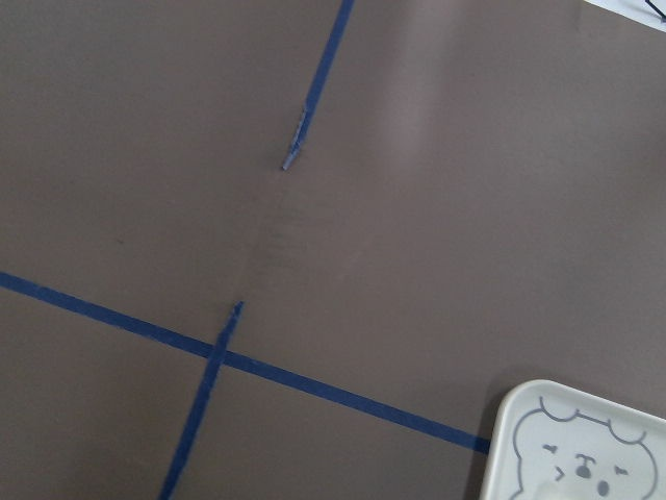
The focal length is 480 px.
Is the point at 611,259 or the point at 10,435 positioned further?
the point at 611,259

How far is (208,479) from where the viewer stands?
32.6 centimetres

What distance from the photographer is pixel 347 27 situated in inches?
16.08

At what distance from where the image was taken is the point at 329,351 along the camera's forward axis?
0.352 metres

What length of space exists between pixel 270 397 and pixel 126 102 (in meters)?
0.249

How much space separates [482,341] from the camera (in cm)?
36.6

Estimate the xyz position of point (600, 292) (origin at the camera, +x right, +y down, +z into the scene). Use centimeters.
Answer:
(21.3, 3.1, 38.5)

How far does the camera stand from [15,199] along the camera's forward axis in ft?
1.150

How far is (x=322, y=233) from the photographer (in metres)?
0.370

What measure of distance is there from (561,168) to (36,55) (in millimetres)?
430

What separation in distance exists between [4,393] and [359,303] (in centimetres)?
25.0

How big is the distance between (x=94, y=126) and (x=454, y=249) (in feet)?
0.958

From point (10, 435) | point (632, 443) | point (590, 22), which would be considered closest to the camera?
point (10, 435)

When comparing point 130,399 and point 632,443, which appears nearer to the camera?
point 130,399

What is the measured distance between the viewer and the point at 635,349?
0.378 m

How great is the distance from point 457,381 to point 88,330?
266 mm

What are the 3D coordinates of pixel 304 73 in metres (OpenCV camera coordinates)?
(-0.024, -0.146, 0.395)

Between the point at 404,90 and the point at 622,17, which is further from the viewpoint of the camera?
the point at 622,17

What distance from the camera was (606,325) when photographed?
1.244ft

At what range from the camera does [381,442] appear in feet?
1.124

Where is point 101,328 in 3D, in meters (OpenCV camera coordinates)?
(-0.162, 0.053, 0.339)

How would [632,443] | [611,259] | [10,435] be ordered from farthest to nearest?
[611,259] → [632,443] → [10,435]

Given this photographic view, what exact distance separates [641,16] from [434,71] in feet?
0.703
